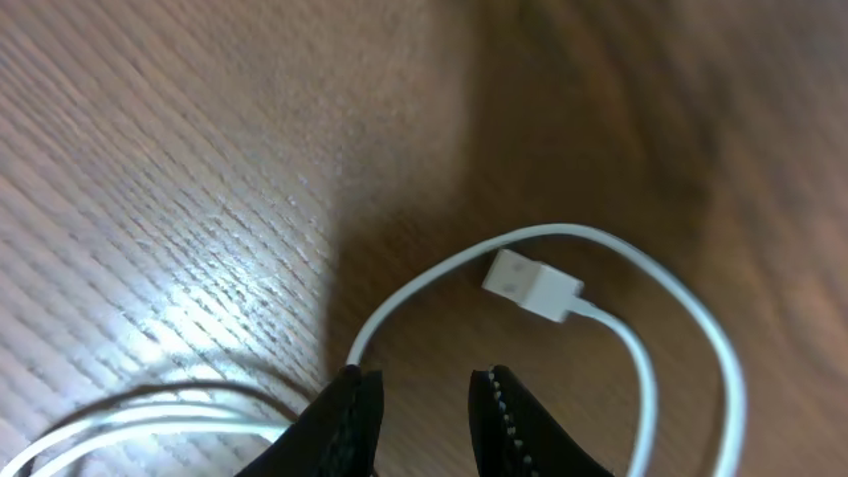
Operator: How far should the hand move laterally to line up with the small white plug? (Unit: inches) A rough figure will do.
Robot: right 1
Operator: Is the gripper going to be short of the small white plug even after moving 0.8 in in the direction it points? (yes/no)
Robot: Yes.
